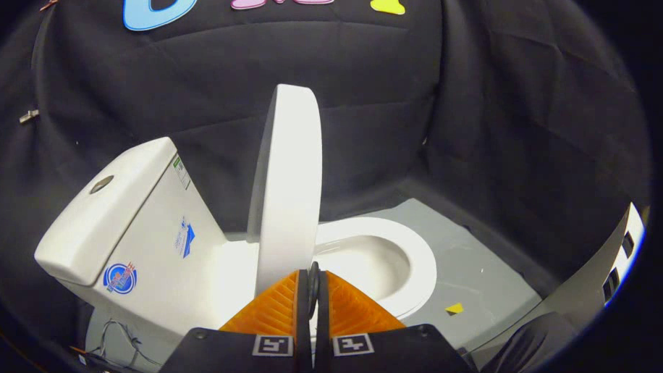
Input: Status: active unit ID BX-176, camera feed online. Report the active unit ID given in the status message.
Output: The active unit ID is BX-176.
Input: What's the distance from my viewpoint to the surface at (167, 130) (cm)?
Output: 66.9
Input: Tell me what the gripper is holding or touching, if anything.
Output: Nothing clearly held
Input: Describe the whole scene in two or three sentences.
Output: A white toilet with stickers on its tank stands on a grey surface, with dark cloth draped behind it. Parts of colourful shapes show along the top edge, and a gripper with orange fingers reaches in from the bottom. A small yellow piece lies on the grey surface to the right of the bowl.
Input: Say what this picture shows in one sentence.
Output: The picture shows an orange-fingered gripper in front of a white toilet with its lid raised, set against a black fabric backdrop.
Input: i need the depth for the point near (181, 172)
(Unit: cm)
Output: 38.7
Input: Which of the surface at (450, 300) and the cistern near (131, 233) is at the front, depth-wise?
Output: cistern near (131, 233)
